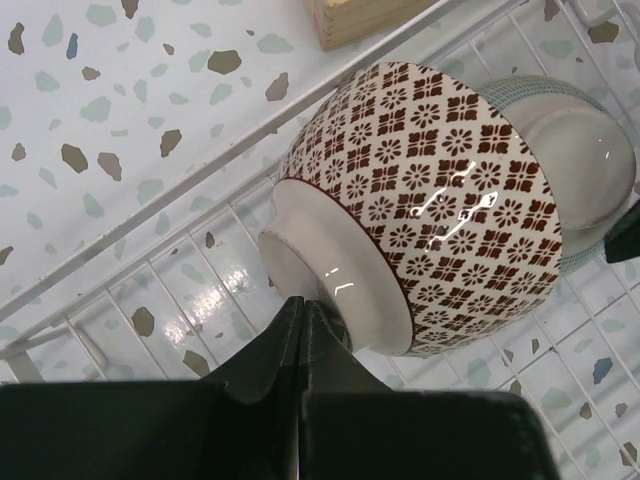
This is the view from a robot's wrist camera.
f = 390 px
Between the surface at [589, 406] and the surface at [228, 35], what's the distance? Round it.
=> The estimated distance from the surface at [228, 35] to the surface at [589, 406] is 34 cm.
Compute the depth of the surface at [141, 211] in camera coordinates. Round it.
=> The camera is separated from the surface at [141, 211] by 14 cm.
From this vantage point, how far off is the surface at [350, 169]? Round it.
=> The surface at [350, 169] sits 11 cm from the camera.
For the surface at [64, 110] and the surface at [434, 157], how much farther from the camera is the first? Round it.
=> The camera's distance to the surface at [64, 110] is greater than its distance to the surface at [434, 157] by 14 cm.
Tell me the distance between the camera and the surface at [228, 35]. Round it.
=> The depth at the surface at [228, 35] is 25 cm.
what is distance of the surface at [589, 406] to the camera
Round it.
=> Along the camera's viewing axis, the surface at [589, 406] is 26 cm out.
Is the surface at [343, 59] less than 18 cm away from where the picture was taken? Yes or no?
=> no
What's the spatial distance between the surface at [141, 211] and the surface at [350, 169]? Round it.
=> The real-world distance between the surface at [141, 211] and the surface at [350, 169] is approximately 8 cm.
